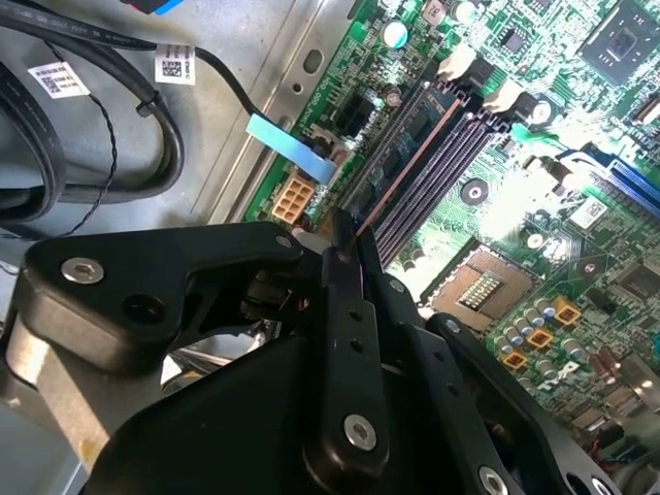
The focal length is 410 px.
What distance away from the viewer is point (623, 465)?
0.199 metres

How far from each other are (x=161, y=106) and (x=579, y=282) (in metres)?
0.207

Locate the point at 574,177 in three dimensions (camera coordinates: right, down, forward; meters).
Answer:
(0.101, -0.028, 0.167)

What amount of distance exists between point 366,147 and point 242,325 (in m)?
0.091

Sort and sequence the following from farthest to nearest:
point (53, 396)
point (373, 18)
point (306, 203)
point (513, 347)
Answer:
point (513, 347)
point (306, 203)
point (373, 18)
point (53, 396)

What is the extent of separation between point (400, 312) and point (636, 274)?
15.7cm

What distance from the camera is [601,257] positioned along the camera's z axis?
7.61 inches

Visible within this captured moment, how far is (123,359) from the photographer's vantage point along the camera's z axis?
64 millimetres

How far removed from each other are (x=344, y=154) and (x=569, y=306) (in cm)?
13.6

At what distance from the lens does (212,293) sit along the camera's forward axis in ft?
0.309

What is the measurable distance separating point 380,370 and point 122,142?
0.508ft

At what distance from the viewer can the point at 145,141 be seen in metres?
0.176

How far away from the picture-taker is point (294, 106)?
0.164 metres

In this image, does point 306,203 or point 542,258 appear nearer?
point 306,203

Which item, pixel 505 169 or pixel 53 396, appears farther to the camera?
pixel 505 169

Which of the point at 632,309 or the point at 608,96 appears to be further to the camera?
the point at 632,309

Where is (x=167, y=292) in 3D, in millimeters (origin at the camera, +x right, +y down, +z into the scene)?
(-30, 8, 74)

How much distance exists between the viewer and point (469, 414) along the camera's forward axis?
7.7cm

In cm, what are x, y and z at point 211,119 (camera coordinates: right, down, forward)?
(-4.9, -5.4, 17.1)

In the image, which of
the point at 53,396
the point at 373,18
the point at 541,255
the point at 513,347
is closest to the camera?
the point at 53,396

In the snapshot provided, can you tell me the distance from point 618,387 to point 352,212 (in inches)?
7.66

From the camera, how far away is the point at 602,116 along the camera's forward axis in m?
0.160

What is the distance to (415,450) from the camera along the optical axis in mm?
72
